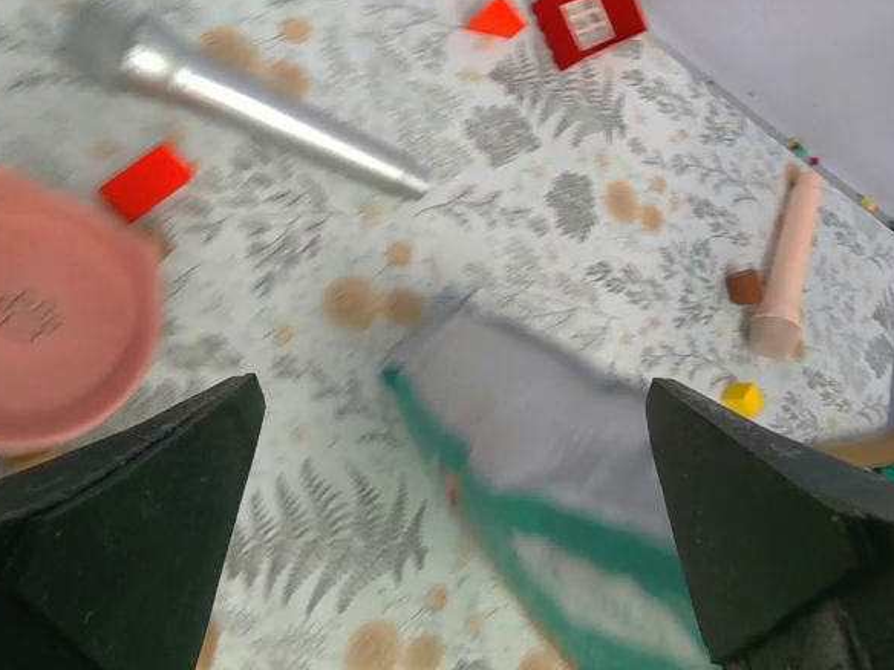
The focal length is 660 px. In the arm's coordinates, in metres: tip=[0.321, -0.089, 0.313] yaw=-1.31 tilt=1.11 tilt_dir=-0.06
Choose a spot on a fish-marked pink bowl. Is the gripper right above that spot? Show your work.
Fish-marked pink bowl: pixel (5, 295)
Going straight down, the gripper lands at: (193, 398)
Error right in the image ~ -0.099 m
Error up in the image ~ 0.051 m
Image right, in the arm's axes = (cos(yaw), sin(yaw)) = (cos(-1.31), sin(-1.31)) = (0.258, -0.966)
Image up, in the arm's axes = (-sin(yaw), cos(yaw)) = (0.966, 0.258)
Move = error right * image right + error up * image up = -0.099 * (0.258, -0.966) + 0.051 * (0.966, 0.258) = (0.024, 0.109) m
Goal = tip + move = (0.321, -0.089) + (0.024, 0.109) = (0.345, 0.020) m
Distance to move = sqrt(0.024**2 + 0.109**2) = 0.112 m
Lined up (within 0.02 m)? 0.112 >= 0.02, so no
